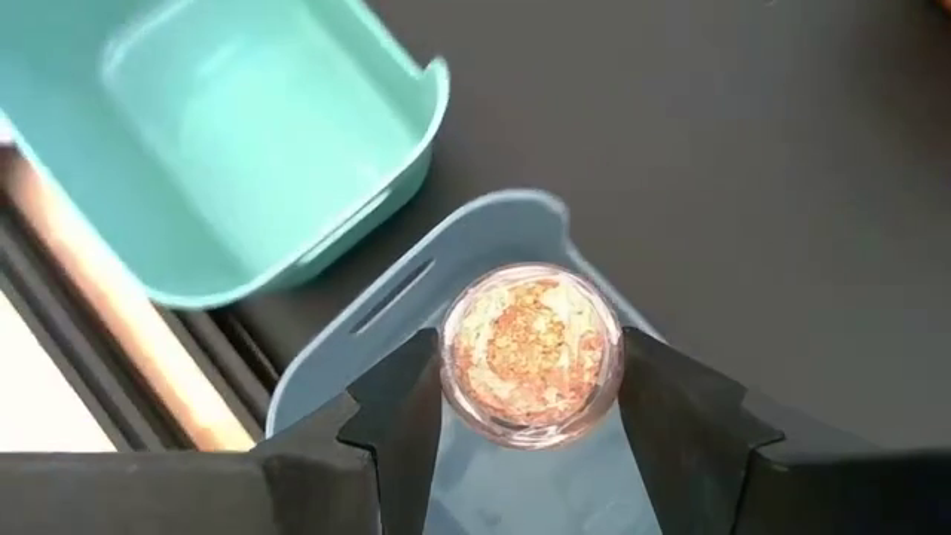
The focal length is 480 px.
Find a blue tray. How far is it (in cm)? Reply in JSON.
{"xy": [566, 491], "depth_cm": 24.2}
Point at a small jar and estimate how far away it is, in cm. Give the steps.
Location: (529, 333)
Endpoints: (531, 263), (531, 449)
Size in the image = 449 - 263 = 186 px
True size: about 3.7 cm
Distance = focal length * true size / size in the image = 480 * 3.7 / 186 = 9.5 cm
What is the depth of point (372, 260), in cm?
25.9
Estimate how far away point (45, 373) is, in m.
0.252
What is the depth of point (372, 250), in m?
0.259
